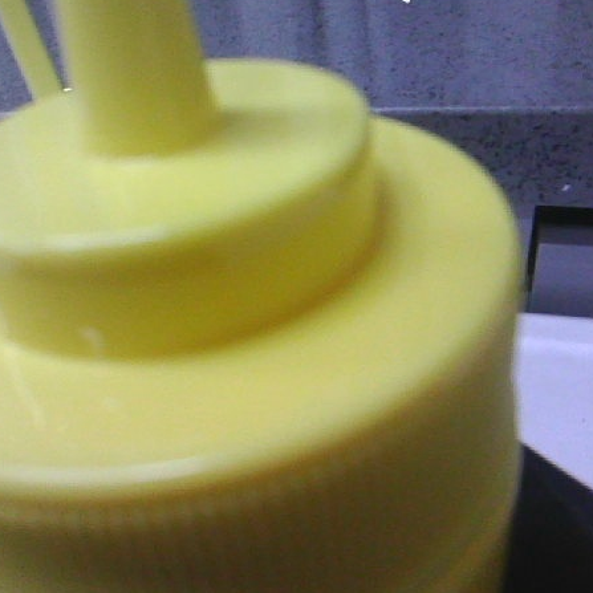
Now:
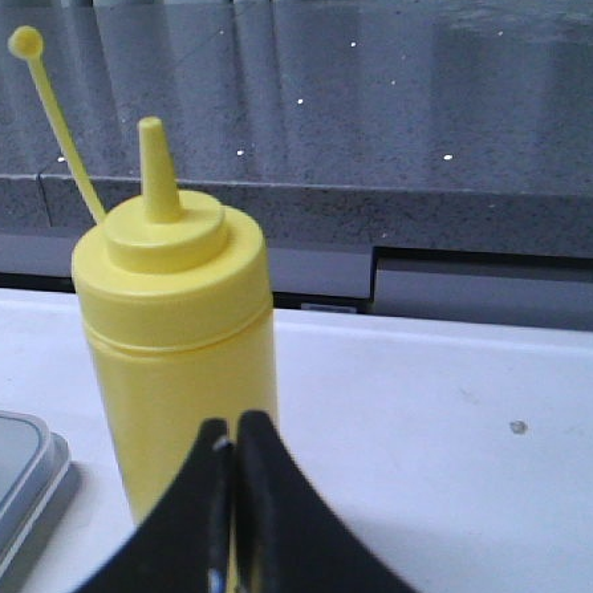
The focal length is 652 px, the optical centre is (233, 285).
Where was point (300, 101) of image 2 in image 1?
[406, 0]
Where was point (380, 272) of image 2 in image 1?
[544, 247]
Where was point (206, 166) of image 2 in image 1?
hidden
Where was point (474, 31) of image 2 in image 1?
out of view
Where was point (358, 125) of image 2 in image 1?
[503, 22]
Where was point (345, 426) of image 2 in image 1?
hidden
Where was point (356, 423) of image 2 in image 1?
hidden
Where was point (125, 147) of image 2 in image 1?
hidden
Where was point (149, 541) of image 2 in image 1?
on the gripper
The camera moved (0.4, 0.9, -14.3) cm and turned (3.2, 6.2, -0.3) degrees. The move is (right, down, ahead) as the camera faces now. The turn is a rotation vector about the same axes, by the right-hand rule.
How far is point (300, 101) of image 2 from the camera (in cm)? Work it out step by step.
Same point in image 1: (406, 0)
Lens distortion: small
Without the rotation = (406, 0) rotated by (-3.2, -6.2, 0.3) degrees = (331, 49)
Shift in y = 49 - 101 = -52 px
Pixels from centre = 49 - 285 = -236 px
Depth = (focal length × move down - pixels from centre × move ahead) / shift = (652 × 0.9 - (-236) × (-14.3)) / (-52) = (586.8 - 3374.8) / (-52) = -2788 / (-52) = 53.6 cm
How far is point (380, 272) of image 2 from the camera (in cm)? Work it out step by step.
Same point in image 1: (544, 247)
Lens distortion: small
Without the rotation = (544, 247) rotated by (-3.2, -6.2, 0.3) degrees = (461, 286)
Shift in x = 461 - 380 = 81 px
Pixels from centre = 461 - 233 = 228 px
Depth = (focal length × move right - pixels from centre × move ahead) / shift = (652 × 0.4 - 228 × (-14.3)) / 81 = (260.8 - (-3260.4)) / 81 = 3521.2 / 81 = 43.5 cm
